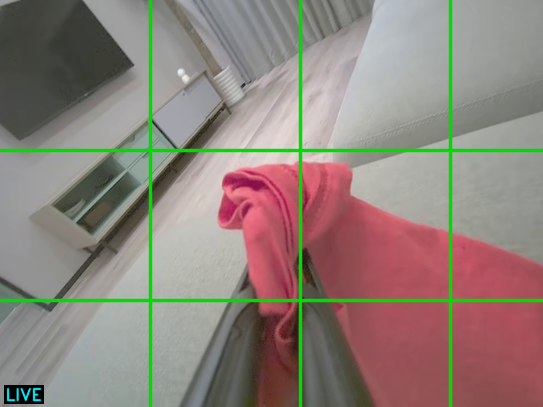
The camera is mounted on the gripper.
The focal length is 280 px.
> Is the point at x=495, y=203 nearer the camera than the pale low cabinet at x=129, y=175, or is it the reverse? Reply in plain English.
Closer: the point at x=495, y=203
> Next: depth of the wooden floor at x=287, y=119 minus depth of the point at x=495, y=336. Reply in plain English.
1.76 m, approximately.
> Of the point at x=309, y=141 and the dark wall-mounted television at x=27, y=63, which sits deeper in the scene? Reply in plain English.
That would be the dark wall-mounted television at x=27, y=63.
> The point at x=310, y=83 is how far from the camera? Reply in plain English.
The depth is 2.23 m.
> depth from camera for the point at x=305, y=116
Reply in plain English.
1.74 m, roughly.
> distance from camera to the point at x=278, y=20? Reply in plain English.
Roughly 3.32 m.
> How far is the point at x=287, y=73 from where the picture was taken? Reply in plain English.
The camera is 2.96 m from the point at x=287, y=73.
